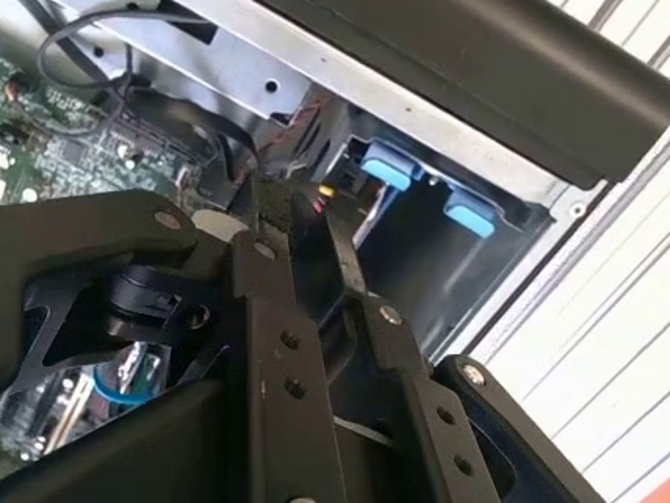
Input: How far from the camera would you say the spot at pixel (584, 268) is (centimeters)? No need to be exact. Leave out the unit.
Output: 40
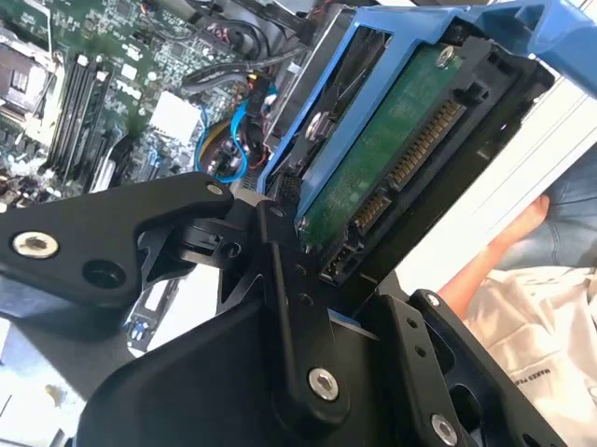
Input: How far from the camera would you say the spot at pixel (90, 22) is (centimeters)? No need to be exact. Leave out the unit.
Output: 36
